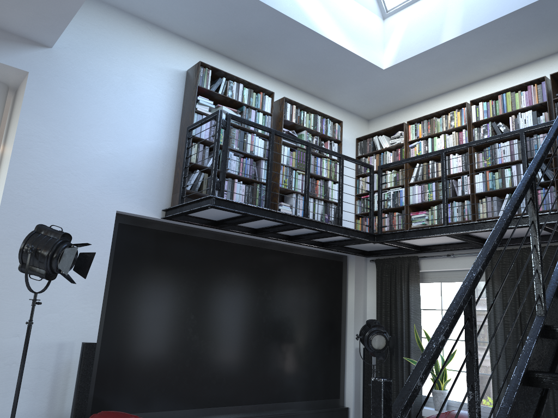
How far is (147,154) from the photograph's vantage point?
4956mm

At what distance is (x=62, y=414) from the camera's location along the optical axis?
4.06 m

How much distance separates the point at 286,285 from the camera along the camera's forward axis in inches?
235

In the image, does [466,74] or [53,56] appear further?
[466,74]

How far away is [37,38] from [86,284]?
2.27m

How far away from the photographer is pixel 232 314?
5.41 meters

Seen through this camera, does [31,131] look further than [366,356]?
No

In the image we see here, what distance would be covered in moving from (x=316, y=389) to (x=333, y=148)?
3061 millimetres

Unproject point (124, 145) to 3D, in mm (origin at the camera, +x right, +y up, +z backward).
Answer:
(-1540, 445, -4814)

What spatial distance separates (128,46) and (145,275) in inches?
93.5

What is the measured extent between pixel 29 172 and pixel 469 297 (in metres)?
3.86

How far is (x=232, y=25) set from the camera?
17.0 feet

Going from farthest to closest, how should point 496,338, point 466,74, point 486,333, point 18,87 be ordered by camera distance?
1. point 466,74
2. point 486,333
3. point 496,338
4. point 18,87

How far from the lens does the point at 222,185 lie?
4357 millimetres

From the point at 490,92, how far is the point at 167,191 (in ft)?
13.2

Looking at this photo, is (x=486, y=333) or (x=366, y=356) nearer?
(x=486, y=333)

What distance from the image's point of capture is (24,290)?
4.04 metres

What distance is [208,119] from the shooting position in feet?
15.2

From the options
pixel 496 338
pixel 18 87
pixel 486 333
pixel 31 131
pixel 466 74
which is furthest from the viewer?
pixel 466 74

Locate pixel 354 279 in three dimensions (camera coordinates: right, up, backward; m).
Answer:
(1.03, -1.23, -6.60)

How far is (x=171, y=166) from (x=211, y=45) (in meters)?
1.55

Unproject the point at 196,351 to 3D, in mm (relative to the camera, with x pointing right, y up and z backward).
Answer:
(-864, -1695, -5056)

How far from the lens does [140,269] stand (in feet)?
15.8
